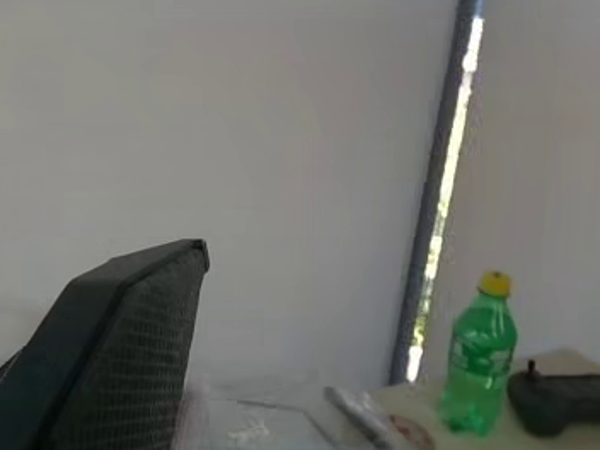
Input: nearer the camera? the spot at (159, 259) or the spot at (409, 98)
Output: the spot at (159, 259)
Input: How far is the spot at (80, 287) from where the picture was taken?
Output: 8.1 centimeters
Input: Tell me: the spot at (398, 130) or the spot at (461, 374), which is nearer the camera?
Output: the spot at (461, 374)
Input: So how far away from us is the spot at (484, 380) in this picture?
Output: 62.7 centimeters
Input: I'd like the distance from the camera to the spot at (29, 387).
Output: 6.7 centimeters
